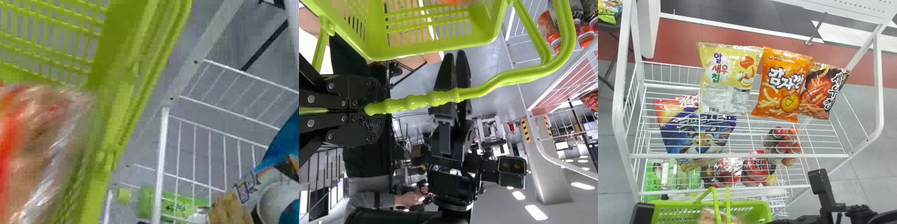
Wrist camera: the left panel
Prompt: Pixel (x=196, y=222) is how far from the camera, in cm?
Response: 74.0

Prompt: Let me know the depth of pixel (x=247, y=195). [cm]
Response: 46.7

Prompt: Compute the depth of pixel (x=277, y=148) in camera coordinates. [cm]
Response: 47.9

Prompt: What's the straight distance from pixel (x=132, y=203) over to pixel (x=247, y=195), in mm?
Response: 363

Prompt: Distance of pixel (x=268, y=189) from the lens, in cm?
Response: 44.5

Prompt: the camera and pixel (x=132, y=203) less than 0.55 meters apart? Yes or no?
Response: No.

